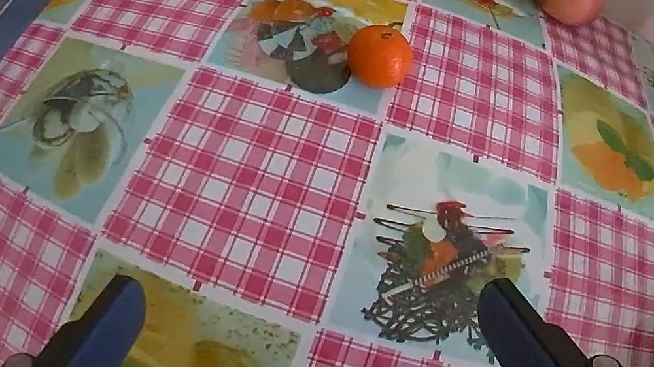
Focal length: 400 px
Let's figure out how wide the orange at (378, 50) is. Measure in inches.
1.5
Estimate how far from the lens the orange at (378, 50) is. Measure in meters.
0.221
